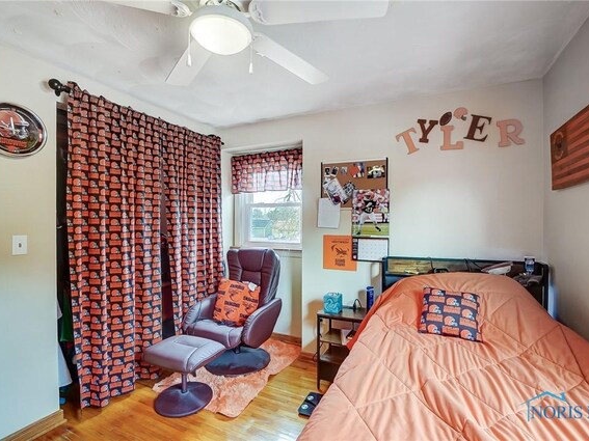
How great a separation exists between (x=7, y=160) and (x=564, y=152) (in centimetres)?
336

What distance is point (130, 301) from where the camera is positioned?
2.24 metres

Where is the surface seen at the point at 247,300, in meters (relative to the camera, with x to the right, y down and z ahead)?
(-0.45, 0.77, 2.75)

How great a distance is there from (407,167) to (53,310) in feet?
9.33

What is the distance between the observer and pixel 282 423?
1.88m

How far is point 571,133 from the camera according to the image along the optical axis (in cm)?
158

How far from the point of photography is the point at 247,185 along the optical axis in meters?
3.37

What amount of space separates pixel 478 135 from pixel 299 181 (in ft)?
5.50

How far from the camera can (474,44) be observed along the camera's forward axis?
166 centimetres

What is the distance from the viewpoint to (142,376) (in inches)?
93.4

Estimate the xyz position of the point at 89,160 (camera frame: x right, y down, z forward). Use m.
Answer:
(-1.46, -0.43, 2.08)

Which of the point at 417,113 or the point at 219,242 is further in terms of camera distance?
the point at 219,242

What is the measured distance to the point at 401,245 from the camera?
2418 millimetres

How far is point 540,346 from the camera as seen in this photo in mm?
1386

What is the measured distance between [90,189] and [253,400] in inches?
76.3

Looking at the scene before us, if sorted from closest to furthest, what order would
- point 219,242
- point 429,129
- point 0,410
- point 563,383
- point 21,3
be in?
point 563,383 < point 21,3 < point 0,410 < point 429,129 < point 219,242

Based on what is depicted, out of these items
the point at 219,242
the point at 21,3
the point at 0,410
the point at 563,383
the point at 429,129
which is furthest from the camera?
the point at 219,242

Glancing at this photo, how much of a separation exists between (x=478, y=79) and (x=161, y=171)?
2.70 metres

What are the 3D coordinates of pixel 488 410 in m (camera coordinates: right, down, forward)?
(0.70, 0.69, 1.00)

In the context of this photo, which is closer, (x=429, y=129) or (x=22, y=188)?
(x=22, y=188)

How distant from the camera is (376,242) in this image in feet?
8.21

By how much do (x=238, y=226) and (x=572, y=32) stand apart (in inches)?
126
